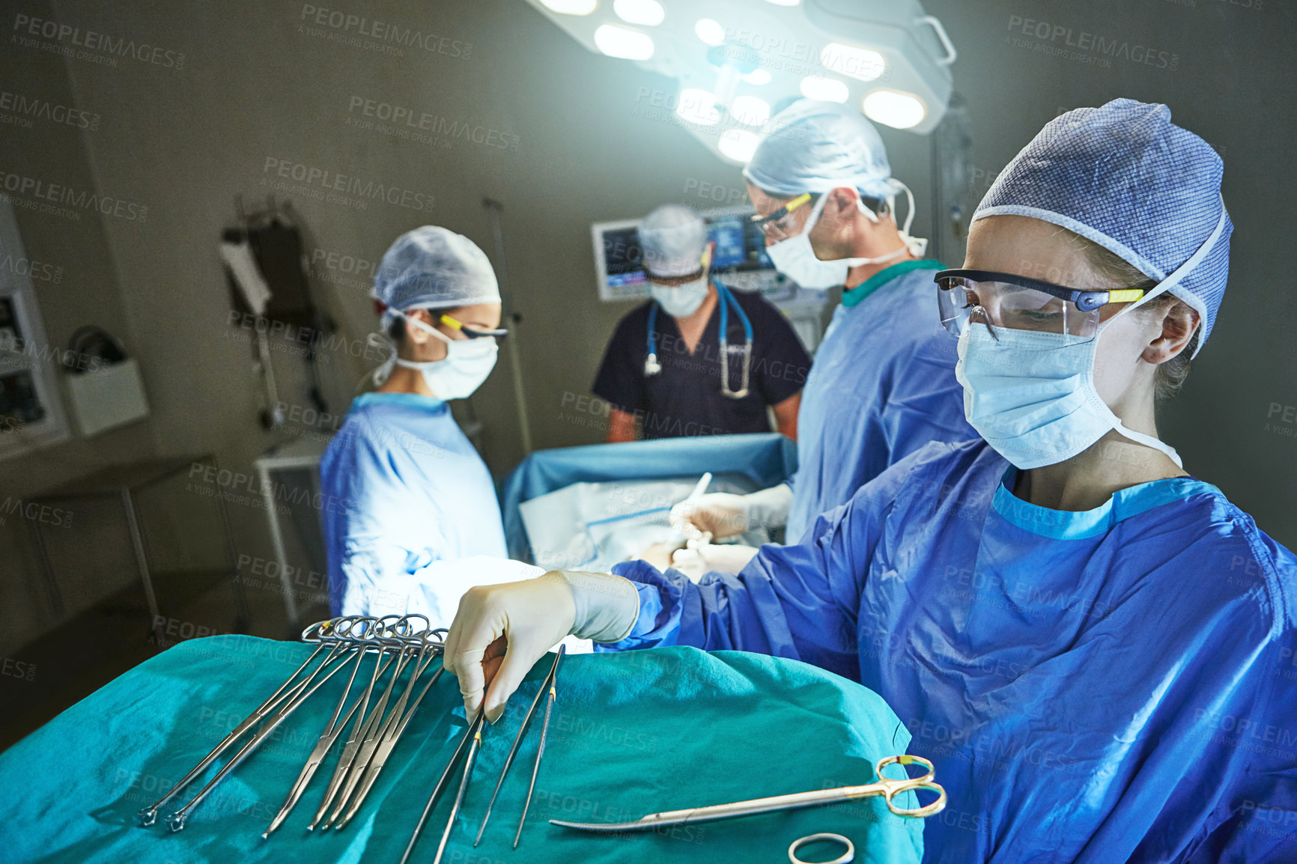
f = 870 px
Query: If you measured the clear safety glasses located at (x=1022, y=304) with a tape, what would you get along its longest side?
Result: 15.5 centimeters
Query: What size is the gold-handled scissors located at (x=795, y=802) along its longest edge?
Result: 20.3 centimeters
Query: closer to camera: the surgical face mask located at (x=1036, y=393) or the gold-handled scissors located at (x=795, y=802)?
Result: The gold-handled scissors
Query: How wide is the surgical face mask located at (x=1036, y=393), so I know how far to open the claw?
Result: 19.1 centimeters
